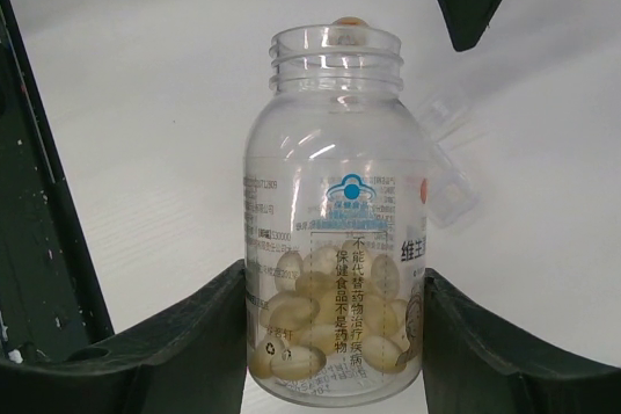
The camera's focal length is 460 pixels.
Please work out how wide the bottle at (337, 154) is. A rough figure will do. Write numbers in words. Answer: two inches
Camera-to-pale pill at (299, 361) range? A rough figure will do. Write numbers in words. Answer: four inches
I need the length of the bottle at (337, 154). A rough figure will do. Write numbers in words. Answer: four inches
